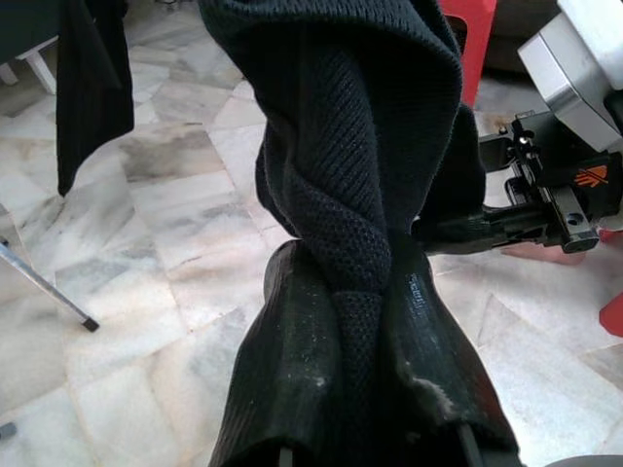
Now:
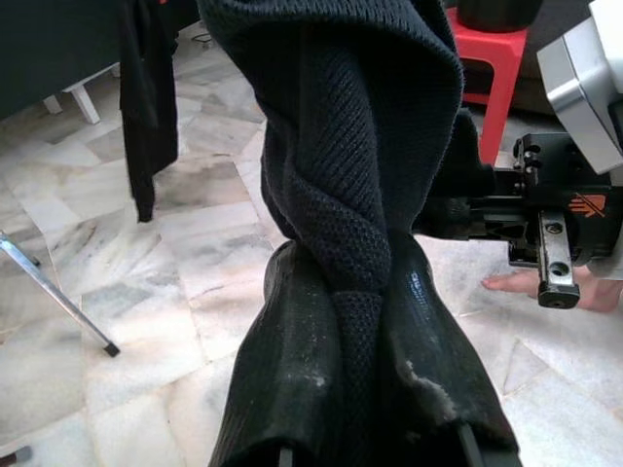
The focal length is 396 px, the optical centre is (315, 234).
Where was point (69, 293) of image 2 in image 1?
[42, 270]
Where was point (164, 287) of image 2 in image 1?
[140, 260]
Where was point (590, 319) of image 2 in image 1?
[558, 272]
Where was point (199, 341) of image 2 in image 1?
[179, 311]
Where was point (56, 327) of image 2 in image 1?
[31, 305]
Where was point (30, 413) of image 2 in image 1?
[11, 391]
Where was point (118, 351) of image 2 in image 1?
[97, 326]
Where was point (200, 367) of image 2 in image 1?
[181, 336]
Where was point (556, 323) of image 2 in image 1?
[527, 277]
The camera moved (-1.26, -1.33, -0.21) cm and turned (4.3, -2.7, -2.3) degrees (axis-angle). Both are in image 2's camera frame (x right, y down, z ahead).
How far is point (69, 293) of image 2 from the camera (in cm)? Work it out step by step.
Same point in image 1: (42, 270)
Lens distortion: small
Corrected for the turn = (42, 270) rotated by (-4.3, 2.7, 2.3) degrees = (65, 288)
Disparity in y = 288 - 293 = -5 px, too small to triangulate
Depth ≈ 109.2 cm
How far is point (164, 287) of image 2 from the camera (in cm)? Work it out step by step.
Same point in image 1: (140, 260)
Lens distortion: small
Corrected for the turn = (140, 260) rotated by (-4.3, 2.7, 2.3) degrees = (159, 283)
Disparity in x = 159 - 164 = -5 px, too small to triangulate
Depth ≈ 109.2 cm
